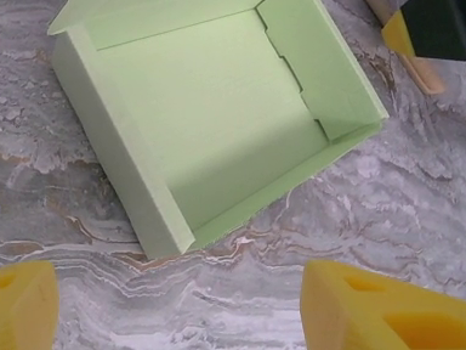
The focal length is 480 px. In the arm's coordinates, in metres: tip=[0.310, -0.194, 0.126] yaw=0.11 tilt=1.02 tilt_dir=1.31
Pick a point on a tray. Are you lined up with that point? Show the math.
Tray: at (208, 107)
Going straight down, the gripper lands at: (30, 318)
Gap right in the image ≈ 0.080 m
Gap up in the image ≈ 0.108 m
Image right, in the arm's axes = (cos(yaw), sin(yaw)) = (cos(0.11), sin(0.11)) = (0.994, 0.110)
Image up, in the arm's axes = (-sin(yaw), cos(yaw)) = (-0.110, 0.994)
Move = gap right · image right + gap up · image up = 0.080 · (0.994, 0.110) + 0.108 · (-0.110, 0.994) = (0.068, 0.116) m
Goal = tip + move = (0.310, -0.194) + (0.068, 0.116) = (0.378, -0.078) m
Length of the move = √(0.068² + 0.116²) = 0.134 m
Lined up (within 0.02 m)? 0.134 ≥ 0.02, so no
